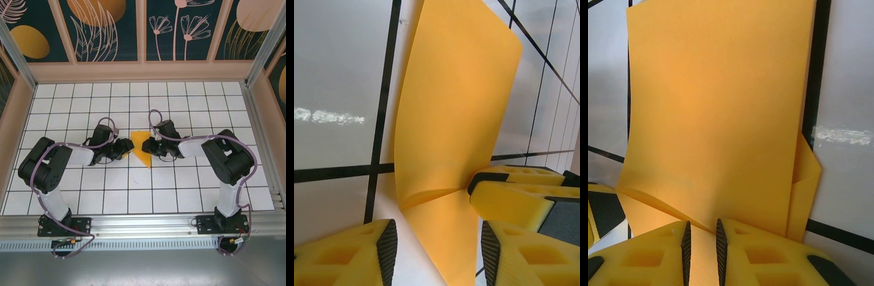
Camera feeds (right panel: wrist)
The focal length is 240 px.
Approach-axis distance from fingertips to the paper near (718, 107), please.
21 millimetres
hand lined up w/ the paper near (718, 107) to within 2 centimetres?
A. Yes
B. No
B
